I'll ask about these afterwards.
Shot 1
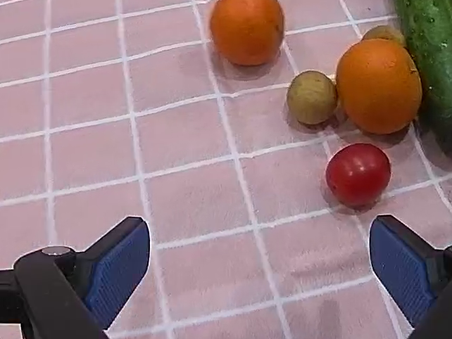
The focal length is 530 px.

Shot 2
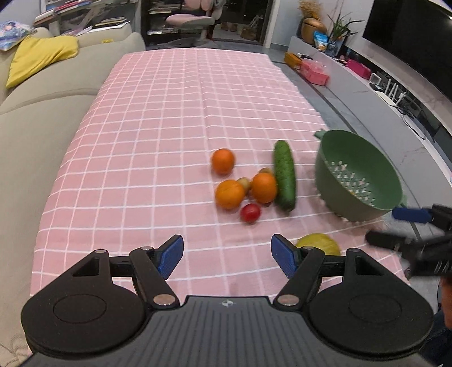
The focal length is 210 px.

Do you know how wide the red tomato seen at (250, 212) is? 33 millimeters
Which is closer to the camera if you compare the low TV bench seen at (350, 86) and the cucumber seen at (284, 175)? the cucumber
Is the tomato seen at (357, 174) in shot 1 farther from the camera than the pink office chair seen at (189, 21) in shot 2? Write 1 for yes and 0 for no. 0
